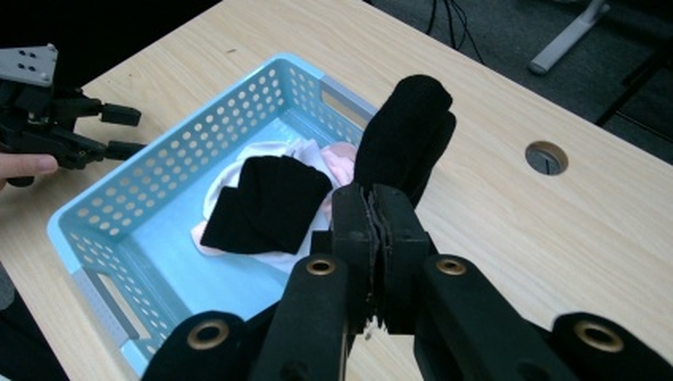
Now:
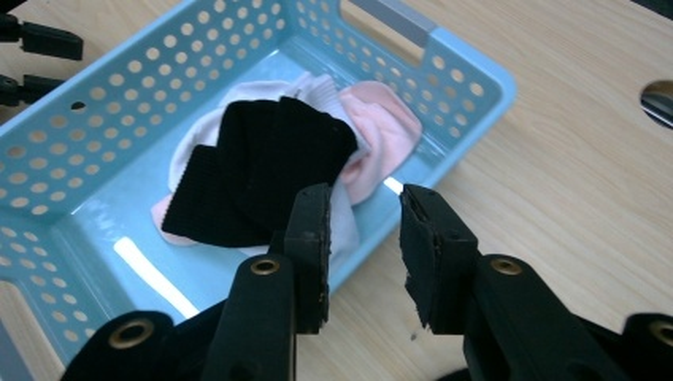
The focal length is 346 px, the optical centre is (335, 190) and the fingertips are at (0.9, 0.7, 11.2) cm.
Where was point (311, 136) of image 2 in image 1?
[302, 181]
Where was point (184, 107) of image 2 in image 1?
[213, 159]
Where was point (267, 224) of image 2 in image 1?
[276, 238]
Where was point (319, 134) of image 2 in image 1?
[307, 180]
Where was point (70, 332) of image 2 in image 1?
[144, 309]
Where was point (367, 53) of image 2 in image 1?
[340, 124]
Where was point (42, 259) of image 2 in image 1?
[118, 264]
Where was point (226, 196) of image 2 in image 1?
[245, 220]
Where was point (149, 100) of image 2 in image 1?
[192, 156]
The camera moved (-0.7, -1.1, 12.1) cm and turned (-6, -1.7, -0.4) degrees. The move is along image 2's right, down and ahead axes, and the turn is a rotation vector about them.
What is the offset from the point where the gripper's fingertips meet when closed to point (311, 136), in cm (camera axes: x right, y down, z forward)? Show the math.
In image 1: (302, 181)
Lens distortion: small
Without the rotation = (302, 181) rotated by (6, 1.7, 0.4) degrees = (312, 144)
Disparity in y = 144 - 136 = 8 px, too small to triangulate
Depth by eye ≈ 20.5 cm
Right of the camera = (x - centre x) * depth / focal length = (311 - 335) * 20.5 / 346 = -1.4 cm
Down from the camera = (y - centre y) * depth / focal length = (136 - 190) * 20.5 / 346 = -3.2 cm
Offset = (right, down, depth) - fingertips = (-1.4, -3.2, 20.5) - (0.9, 0.7, 11.2) = (-2.3, -3.9, 9.3) cm
Would closing now pinch that exact spot? no
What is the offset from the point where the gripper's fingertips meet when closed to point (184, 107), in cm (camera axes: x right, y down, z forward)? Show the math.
In image 1: (213, 159)
Lens distortion: small
Without the rotation = (213, 159) rotated by (6, 1.7, 0.4) degrees = (223, 122)
Disparity in x = 223 - 184 = 39 px
Pixels from centre = 223 - 335 = -112 px
Depth = (focal length * move right - pixels from centre * move ahead) / disparity = (346 * (-0.7) - (-112) * 12.1) / 39 = (-242.2 - (-1355.2)) / 39 = 1113 / 39 = 28.5 cm
Right of the camera = (x - centre x) * depth / focal length = (184 - 335) * 28.5 / 346 = -12.4 cm
Down from the camera = (y - centre y) * depth / focal length = (107 - 190) * 28.5 / 346 = -6.8 cm
Offset = (right, down, depth) - fingertips = (-12.4, -6.8, 28.5) - (0.9, 0.7, 11.2) = (-13.3, -7.5, 17.3) cm
Would closing now pinch that exact spot? no
